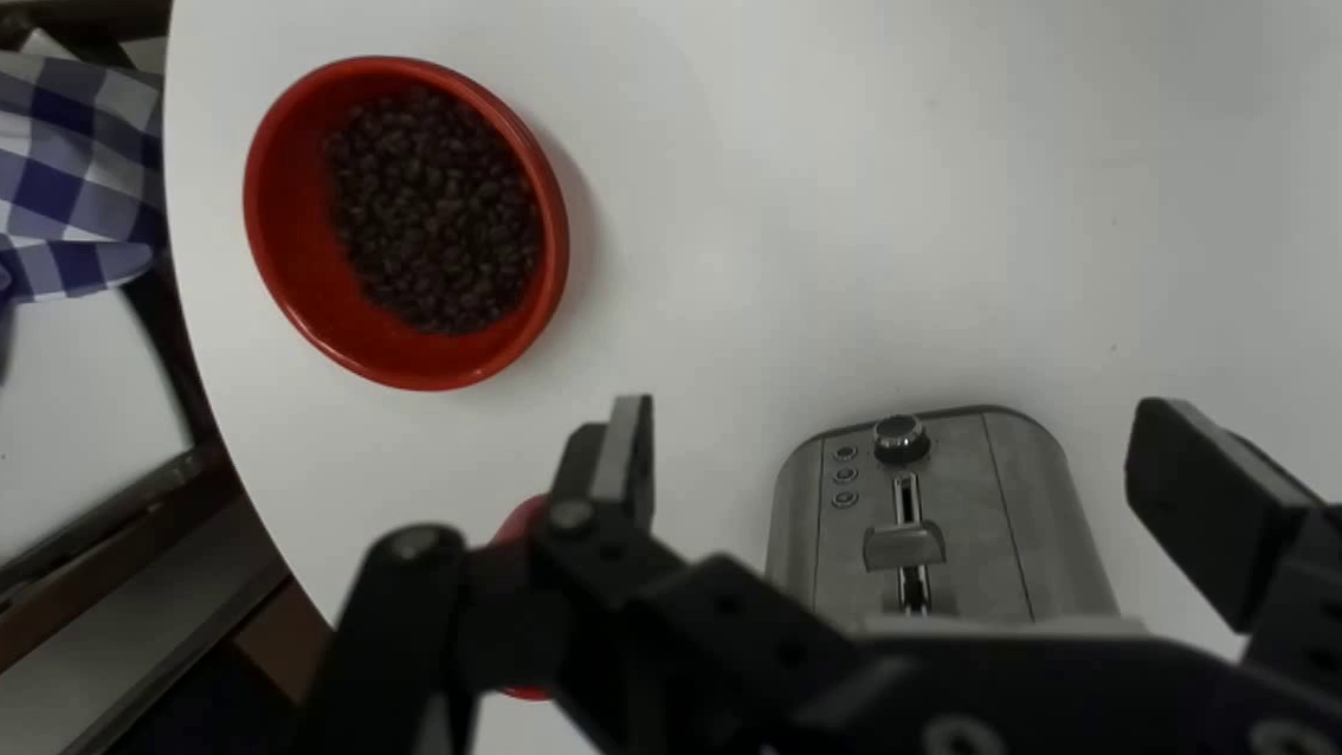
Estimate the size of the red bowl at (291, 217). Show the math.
Actual span ≈ 16.6 cm
Opposite edges: (280, 95), (529, 345)
Apparent span = sqrt((529 - 280)^2 + (345 - 95)^2) = 353 px
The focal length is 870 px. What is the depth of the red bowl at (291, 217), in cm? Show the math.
Depth = focal length * actual span / apparent span = 870 * 16.6 / 353 = 40.9 cm
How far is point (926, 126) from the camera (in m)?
0.419
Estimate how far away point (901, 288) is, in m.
0.449
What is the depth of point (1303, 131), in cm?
38.9
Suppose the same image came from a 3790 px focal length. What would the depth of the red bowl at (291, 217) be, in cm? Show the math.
Depth = focal length * actual span / apparent span = 3790 * 16.6 / 353 = 178.2 cm
